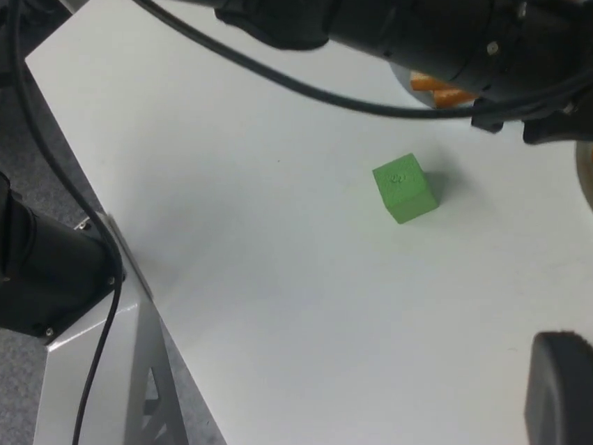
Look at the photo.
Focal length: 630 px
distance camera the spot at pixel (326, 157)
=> 55.2cm.
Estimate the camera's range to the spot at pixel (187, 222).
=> 59.2cm.
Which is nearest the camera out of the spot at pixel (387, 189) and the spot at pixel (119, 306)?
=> The spot at pixel (387, 189).
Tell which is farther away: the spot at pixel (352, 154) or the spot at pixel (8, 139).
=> The spot at pixel (8, 139).
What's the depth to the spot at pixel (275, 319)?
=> 51.3cm.
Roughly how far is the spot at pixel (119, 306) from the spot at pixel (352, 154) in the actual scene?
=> 25.2cm.
